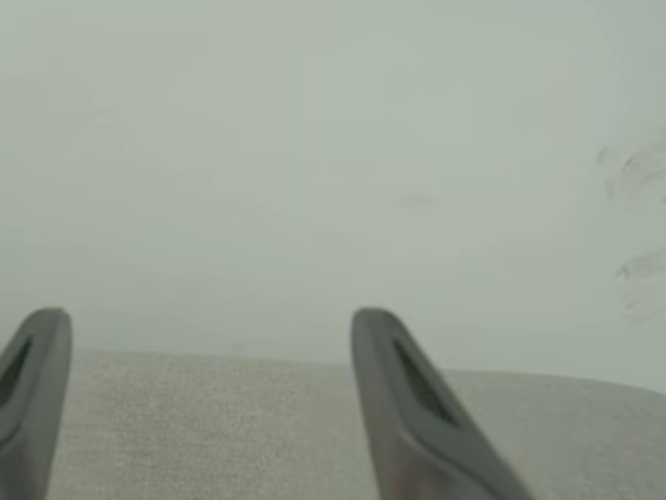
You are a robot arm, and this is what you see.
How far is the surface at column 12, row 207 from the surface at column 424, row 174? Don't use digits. Thirty-six centimetres
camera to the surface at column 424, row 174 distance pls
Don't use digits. Sixty-three centimetres
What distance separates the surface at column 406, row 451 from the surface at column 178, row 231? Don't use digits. Fifty-six centimetres
